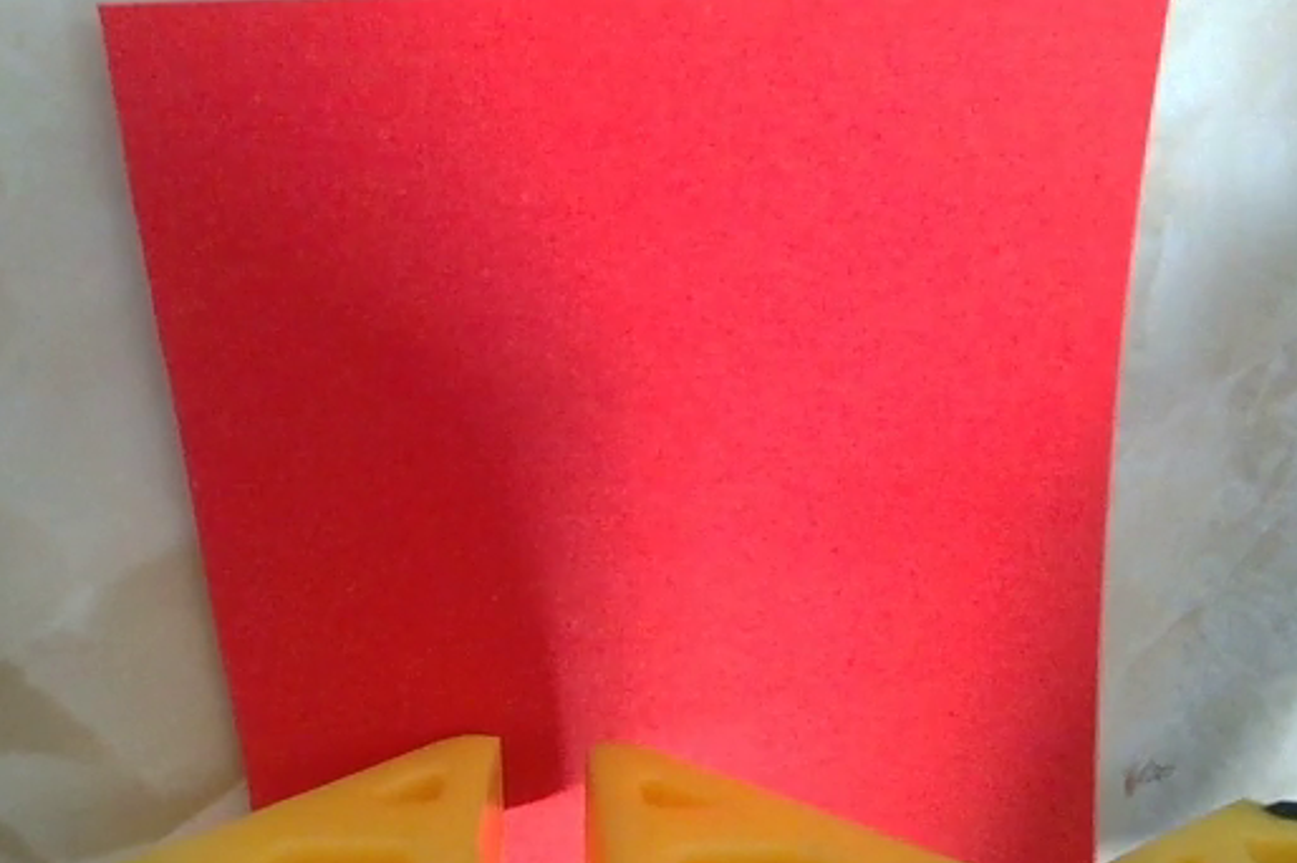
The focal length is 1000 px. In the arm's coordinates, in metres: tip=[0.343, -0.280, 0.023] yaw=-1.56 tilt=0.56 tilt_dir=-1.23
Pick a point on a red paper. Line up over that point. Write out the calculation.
Red paper: pixel (642, 341)
Where the gripper would land: (533, 772)
Error right in the image: about 0.010 m
Error up in the image: about 0.041 m
Image right, in the arm's axes = (cos(yaw), sin(yaw)) = (cos(-1.56), sin(-1.56)) = (0.011, -1.000)
Image up, in the arm's axes = (-sin(yaw), cos(yaw)) = (1.000, 0.011)
Move = error right * image right + error up * image up = 0.010 * (0.011, -1.000) + 0.041 * (1.000, 0.011) = (0.041, -0.010) m
Goal = tip + move = (0.343, -0.280) + (0.041, -0.010) = (0.384, -0.290) m
Distance to move = sqrt(0.041^2 + (-0.010)^2) = 0.042 m
Already lined up (within 0.02 m)? 0.042 >= 0.02, so no
